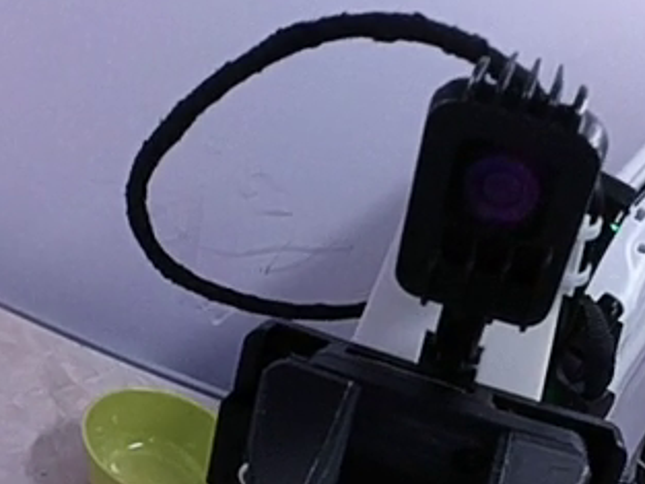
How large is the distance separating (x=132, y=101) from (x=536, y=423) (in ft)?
1.781

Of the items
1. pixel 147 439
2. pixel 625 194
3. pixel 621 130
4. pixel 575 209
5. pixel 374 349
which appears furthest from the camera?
pixel 621 130

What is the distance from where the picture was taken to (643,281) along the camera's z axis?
1.050 ft

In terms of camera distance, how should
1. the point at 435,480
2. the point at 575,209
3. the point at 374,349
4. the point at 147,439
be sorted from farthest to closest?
the point at 147,439 > the point at 374,349 > the point at 435,480 > the point at 575,209

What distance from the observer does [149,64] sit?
61.6 centimetres

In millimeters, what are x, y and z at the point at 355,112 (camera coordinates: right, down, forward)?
(27, -111, 619)

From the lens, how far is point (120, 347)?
2.331 feet

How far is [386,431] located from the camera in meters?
0.162

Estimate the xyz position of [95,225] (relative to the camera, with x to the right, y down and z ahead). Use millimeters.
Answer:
(-215, -14, 670)

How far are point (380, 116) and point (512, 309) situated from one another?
48.7 centimetres

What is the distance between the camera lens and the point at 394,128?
2.039 feet

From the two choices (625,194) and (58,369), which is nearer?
(625,194)

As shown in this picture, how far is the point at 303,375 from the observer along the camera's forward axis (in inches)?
6.25

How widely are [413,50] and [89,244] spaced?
0.349 metres

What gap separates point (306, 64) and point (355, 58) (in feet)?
0.139

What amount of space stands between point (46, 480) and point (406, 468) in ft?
1.236

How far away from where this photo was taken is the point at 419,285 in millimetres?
152

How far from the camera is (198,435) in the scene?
51.4 centimetres

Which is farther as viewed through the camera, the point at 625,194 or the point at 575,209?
the point at 625,194

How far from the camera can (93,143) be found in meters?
0.643

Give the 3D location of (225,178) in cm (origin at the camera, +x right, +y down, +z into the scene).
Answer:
(-8.7, -5.6, 64.7)

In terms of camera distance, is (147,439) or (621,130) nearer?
(147,439)

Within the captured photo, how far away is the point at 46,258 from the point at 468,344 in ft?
1.969
